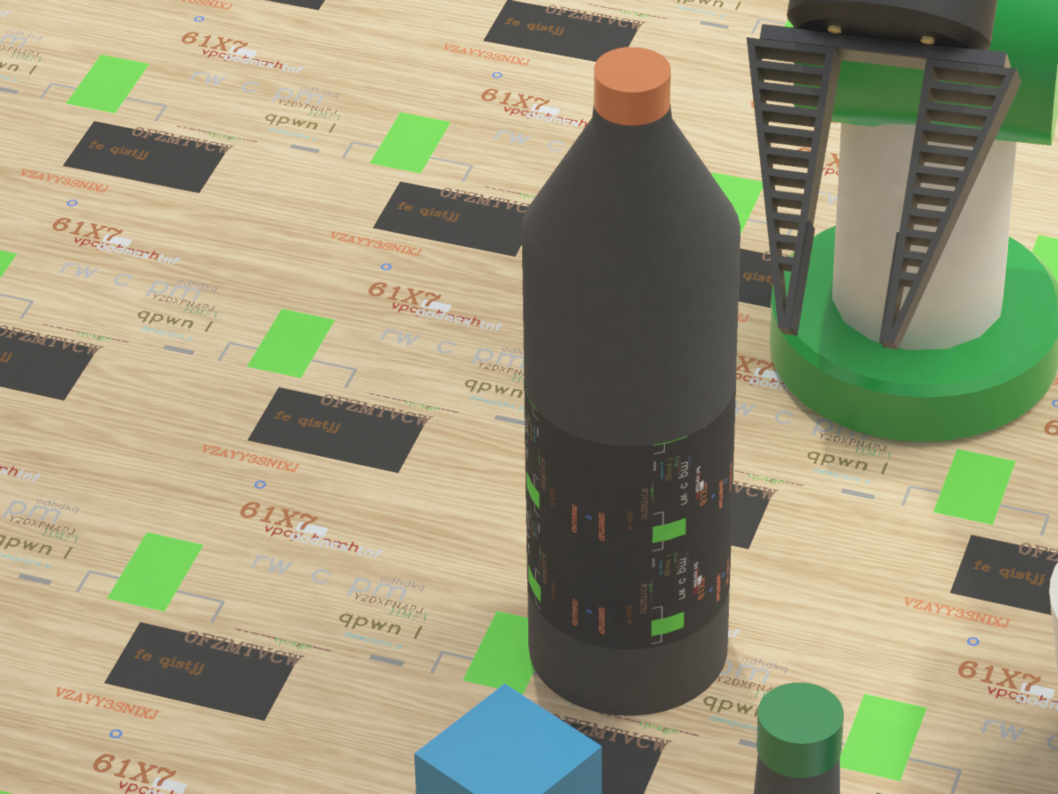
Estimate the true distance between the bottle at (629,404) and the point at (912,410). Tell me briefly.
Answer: It's about 0.9 feet.
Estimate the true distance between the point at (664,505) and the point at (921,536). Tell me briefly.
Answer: It's about 0.7 feet.
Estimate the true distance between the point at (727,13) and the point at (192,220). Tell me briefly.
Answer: It's about 1.1 feet.
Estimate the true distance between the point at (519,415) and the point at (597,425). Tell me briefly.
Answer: It's about 0.8 feet.
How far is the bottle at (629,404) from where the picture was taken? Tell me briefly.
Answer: The bottle at (629,404) sits about 5.1 feet away.
